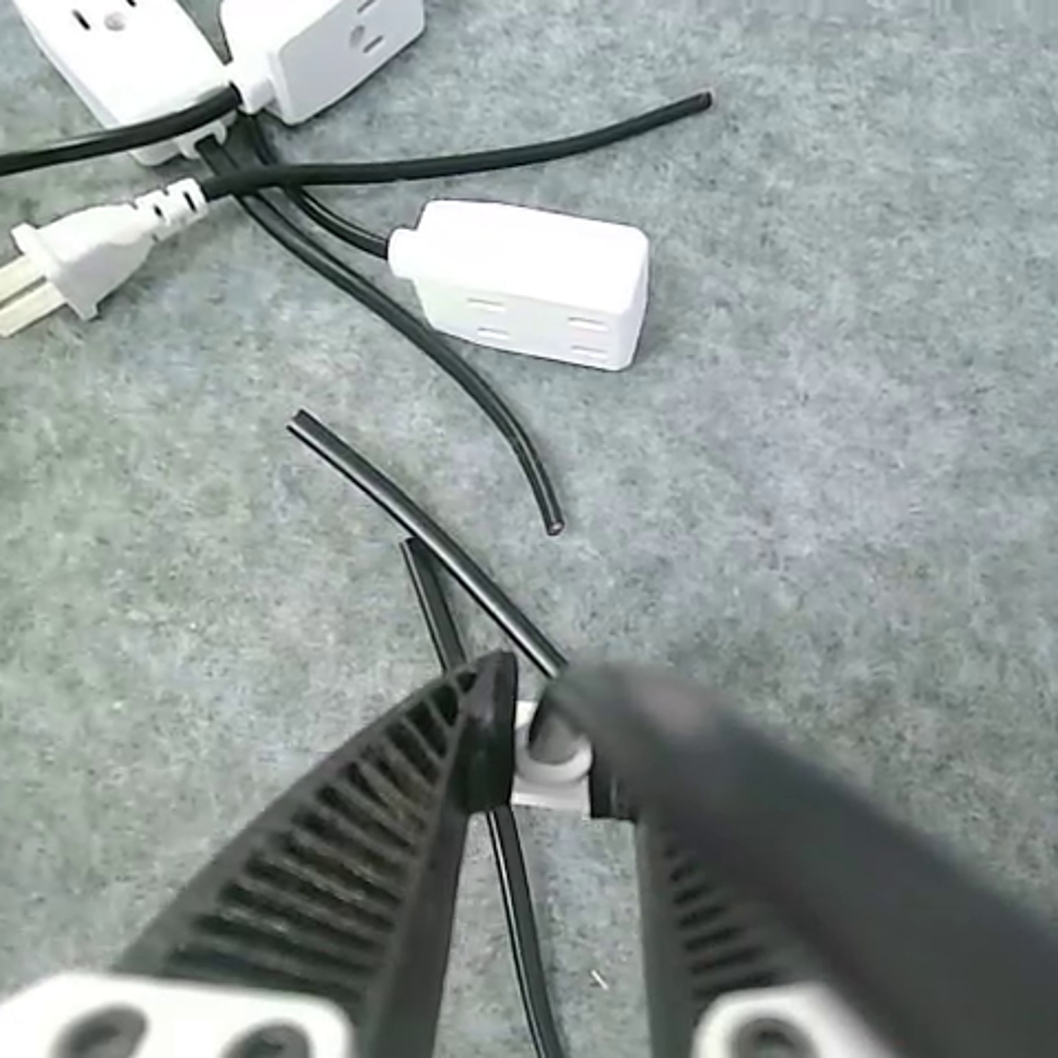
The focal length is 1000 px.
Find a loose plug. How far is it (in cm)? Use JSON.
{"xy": [73, 263], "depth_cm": 22.3}
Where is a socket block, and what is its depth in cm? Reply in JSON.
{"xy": [523, 285], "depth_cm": 21.4}
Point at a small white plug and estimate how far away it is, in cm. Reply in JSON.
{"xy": [552, 757], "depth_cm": 12.6}
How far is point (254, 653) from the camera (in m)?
0.21
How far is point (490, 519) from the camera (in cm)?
21.9
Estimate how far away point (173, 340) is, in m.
0.24
